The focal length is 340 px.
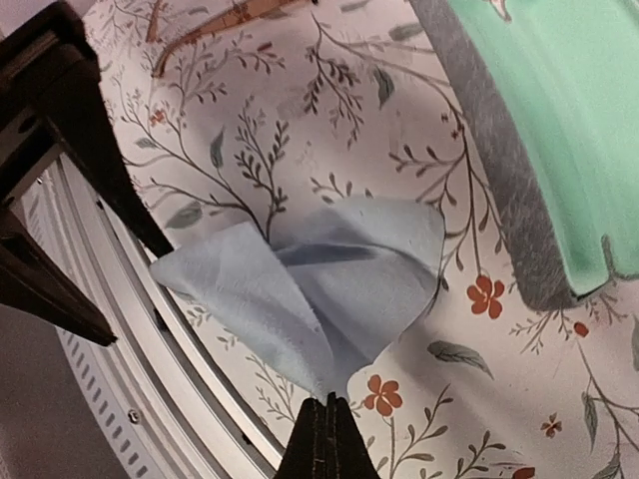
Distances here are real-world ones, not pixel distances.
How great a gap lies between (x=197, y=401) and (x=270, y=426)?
4.8 centimetres

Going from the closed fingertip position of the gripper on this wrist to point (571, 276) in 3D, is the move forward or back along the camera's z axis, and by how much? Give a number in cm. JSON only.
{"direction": "back", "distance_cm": 2.0}

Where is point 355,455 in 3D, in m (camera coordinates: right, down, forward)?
(0.008, 0.047, 0.063)

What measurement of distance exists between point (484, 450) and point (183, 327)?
17.0cm

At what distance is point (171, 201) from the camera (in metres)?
0.202

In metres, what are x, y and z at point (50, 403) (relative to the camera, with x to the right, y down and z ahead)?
(-0.250, 0.154, 0.219)

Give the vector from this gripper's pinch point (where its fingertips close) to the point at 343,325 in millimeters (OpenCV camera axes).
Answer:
(8, -18, 37)

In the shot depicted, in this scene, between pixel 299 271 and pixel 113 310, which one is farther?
pixel 113 310

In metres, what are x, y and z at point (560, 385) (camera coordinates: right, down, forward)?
(0.104, 0.064, 0.113)

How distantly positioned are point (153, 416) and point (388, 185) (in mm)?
195

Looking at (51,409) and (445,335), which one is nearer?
(445,335)

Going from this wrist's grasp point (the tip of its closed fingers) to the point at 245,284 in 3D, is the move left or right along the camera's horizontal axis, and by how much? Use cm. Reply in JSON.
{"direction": "left", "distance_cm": 2.5}

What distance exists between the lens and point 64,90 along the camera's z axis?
0.076 m

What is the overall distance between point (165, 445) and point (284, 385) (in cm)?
9.9

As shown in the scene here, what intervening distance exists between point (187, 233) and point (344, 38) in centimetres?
15.1

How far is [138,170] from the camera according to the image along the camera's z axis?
0.221m

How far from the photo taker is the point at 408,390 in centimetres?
13.6

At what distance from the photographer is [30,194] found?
0.290 metres

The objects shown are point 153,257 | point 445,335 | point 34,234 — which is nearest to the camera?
point 445,335

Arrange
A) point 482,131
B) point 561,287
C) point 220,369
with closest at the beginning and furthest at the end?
1. point 561,287
2. point 482,131
3. point 220,369

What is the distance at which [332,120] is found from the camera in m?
0.173

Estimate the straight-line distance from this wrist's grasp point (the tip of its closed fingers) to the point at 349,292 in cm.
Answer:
5.3

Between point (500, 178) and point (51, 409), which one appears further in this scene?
point (51, 409)

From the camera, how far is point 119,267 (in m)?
0.210

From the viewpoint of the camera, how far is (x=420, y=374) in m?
0.136

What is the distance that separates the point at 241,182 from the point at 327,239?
0.064 meters

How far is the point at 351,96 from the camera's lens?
173 mm
